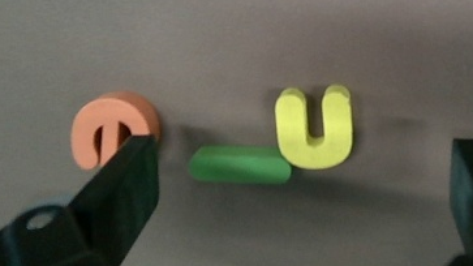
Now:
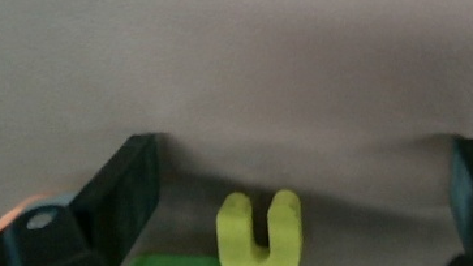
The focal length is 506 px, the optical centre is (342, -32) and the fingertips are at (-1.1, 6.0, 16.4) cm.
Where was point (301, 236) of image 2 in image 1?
[352, 125]
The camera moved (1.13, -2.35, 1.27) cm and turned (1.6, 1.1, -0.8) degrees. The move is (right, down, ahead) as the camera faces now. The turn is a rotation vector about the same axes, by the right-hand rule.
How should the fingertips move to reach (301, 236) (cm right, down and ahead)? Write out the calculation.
Match in image 1: (352, 125)
Lens distortion: small
Corrected for the turn = (352, 125) rotated by (-1.6, -1.1, 0.8) degrees = (340, 141)
Parallax in y = 141 - 236 = -95 px
Pixels from centre = 141 - (-32) = 173 px
Depth = (focal length * move down - pixels from centre * move ahead) / parallax = (506 * (-2.35) - 173 * 1.27) / (-95) = (-1189.1 - 219.71) / (-95) = -1408.81 / (-95) = 14.8 cm
Right of the camera = (x - centre x) * depth / focal length = (301 - 342) * 14.8 / 506 = -1.2 cm
Down from the camera = (y - centre y) * depth / focal length = (236 - (-32)) * 14.8 / 506 = 7.8 cm
Offset = (right, down, depth) - fingertips = (-1.2, 7.8, 14.8) - (-1.1, 6.0, 16.4) = (-0.1, 1.8, -1.6) cm
Would the fingertips close on that exact spot? maybe
